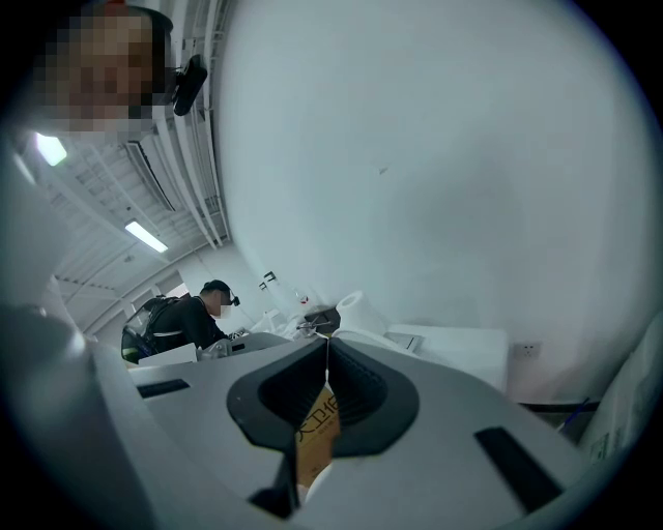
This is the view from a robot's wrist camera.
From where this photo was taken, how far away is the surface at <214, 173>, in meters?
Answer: 1.451m
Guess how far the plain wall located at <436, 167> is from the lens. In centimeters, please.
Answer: 25.5cm
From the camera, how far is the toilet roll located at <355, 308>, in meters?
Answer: 0.328m
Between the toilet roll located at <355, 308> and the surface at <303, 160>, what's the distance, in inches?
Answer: 21.4in
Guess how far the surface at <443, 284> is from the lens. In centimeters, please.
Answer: 36.7cm
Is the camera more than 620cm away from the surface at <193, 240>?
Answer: no
